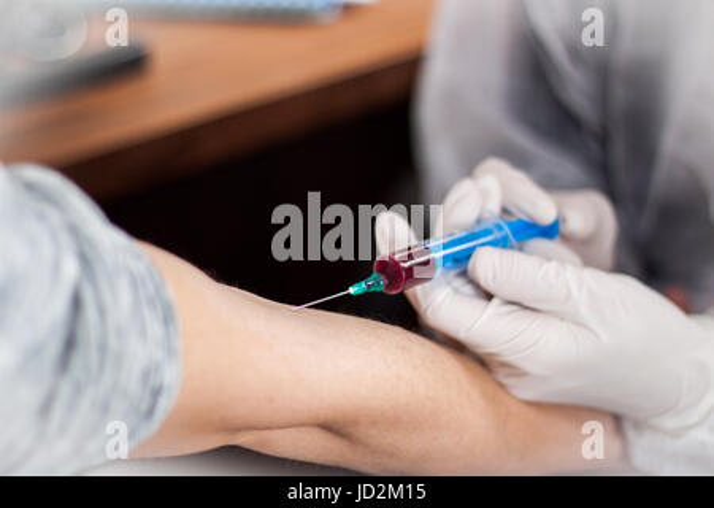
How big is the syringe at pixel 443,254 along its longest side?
5.2 inches.
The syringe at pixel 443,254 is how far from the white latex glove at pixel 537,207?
3.1 inches.
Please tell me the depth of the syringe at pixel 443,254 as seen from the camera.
24.6 inches.
